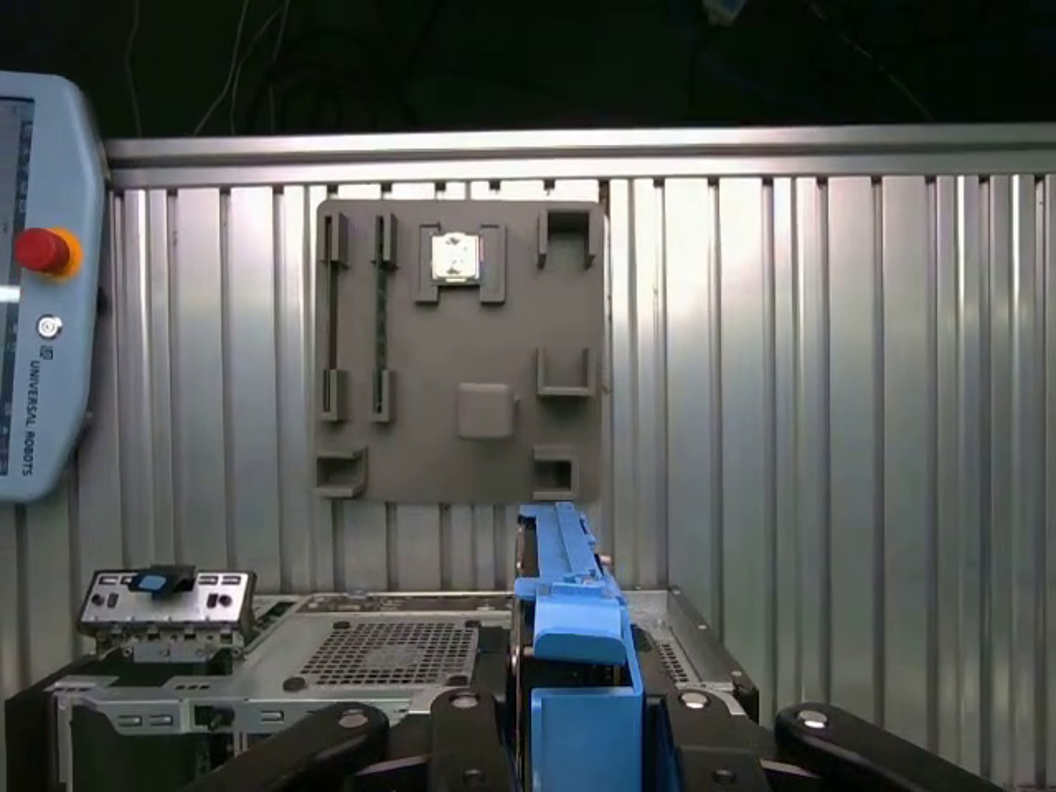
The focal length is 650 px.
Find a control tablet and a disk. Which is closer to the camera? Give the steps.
Control tablet: pixel (33, 282), depth: about 44.2 cm
Disk: pixel (570, 634), depth: about 12.5 cm
Compare the depths: 12.5 < 44.2
Closer to the camera: disk
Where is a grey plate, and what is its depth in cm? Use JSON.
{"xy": [462, 347], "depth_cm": 46.9}
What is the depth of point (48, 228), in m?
0.442
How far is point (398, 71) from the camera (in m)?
1.308
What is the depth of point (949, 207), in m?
0.473
